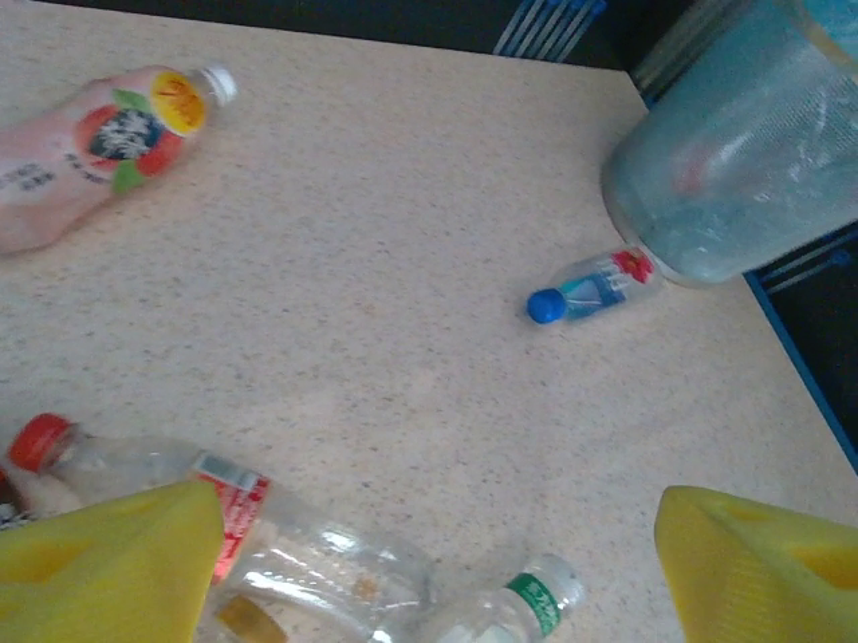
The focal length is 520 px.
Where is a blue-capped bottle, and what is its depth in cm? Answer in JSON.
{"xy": [587, 288], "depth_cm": 47.5}
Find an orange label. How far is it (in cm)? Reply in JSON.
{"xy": [177, 101], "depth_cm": 36.6}
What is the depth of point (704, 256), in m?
0.57
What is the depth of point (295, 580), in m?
0.30
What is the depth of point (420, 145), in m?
0.54
